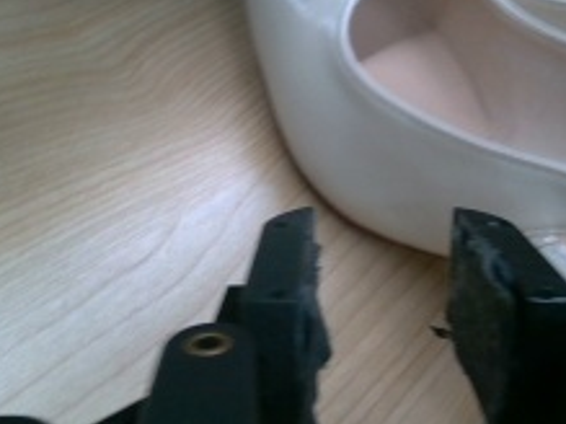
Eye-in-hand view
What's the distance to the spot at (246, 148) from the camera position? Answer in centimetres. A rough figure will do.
17
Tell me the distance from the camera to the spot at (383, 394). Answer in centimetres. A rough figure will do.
15
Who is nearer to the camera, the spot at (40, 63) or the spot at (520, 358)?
spot at (520, 358)
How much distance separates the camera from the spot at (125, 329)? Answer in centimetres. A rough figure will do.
14
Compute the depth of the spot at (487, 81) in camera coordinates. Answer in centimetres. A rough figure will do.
18
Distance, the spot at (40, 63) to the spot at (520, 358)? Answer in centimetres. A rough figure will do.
14
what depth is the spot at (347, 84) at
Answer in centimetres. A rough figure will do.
14
